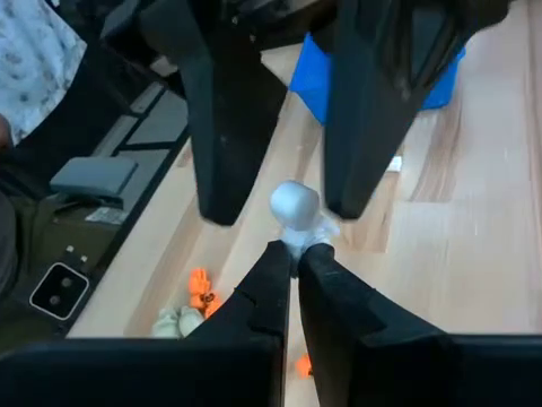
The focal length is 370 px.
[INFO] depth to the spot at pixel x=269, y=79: 14.6 cm.
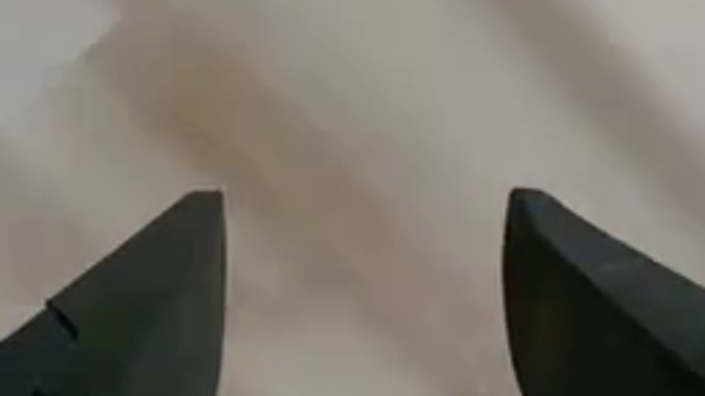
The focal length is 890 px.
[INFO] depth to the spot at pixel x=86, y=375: 6.5 cm.
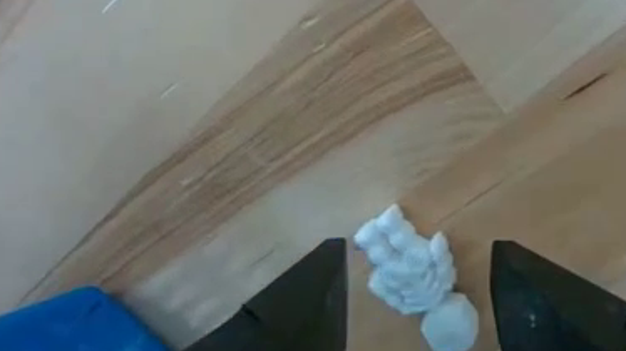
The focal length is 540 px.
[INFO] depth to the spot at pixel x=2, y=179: 15.3 cm.
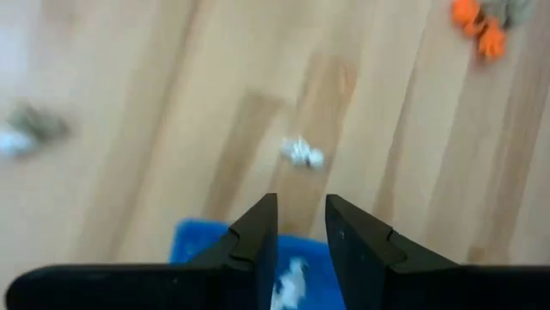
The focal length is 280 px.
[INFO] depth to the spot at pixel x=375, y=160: 22.9 cm.
